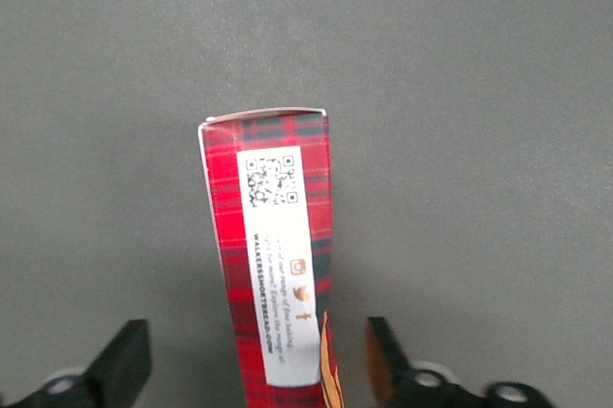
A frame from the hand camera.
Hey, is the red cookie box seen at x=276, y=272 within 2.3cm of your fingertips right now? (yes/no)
no
